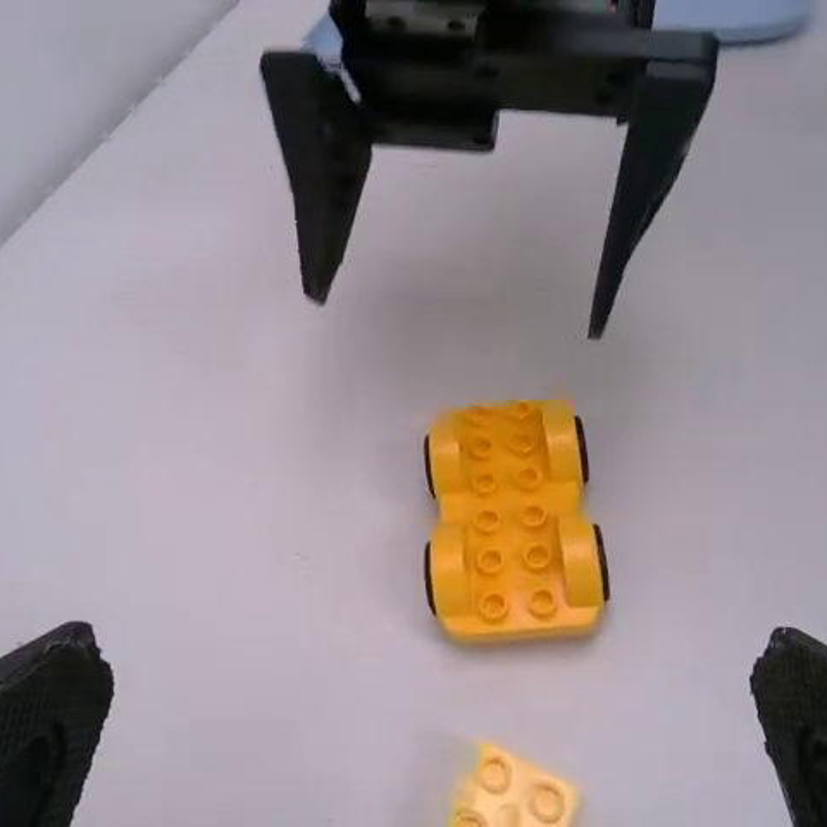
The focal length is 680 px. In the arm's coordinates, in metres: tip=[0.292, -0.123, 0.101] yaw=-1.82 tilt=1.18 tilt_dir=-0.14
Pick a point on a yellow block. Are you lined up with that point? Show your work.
Yellow block: pixel (516, 564)
Where the gripper would land if lowered vertically: (538, 819)
Error right in the picture: about 0.000 m
Error up in the picture: about 0.077 m
Picture right, in the arm's axes = (cos(yaw), sin(yaw)) = (cos(-1.82), sin(-1.82)) = (-0.247, -0.969)
Picture up, in the arm's axes = (-sin(yaw), cos(yaw)) = (0.969, -0.247)
Move = error right * picture right + error up * picture up = 0.000 * (-0.247, -0.969) + 0.077 * (0.969, -0.247) = (0.075, -0.019) m
New position = tip + move = (0.292, -0.123) + (0.075, -0.019) = (0.367, -0.142) m
Length of the move = sqrt(0.075^2 + (-0.019)^2) = 0.077 m
Lined up (within 0.02 m)? 0.077 >= 0.02, so no
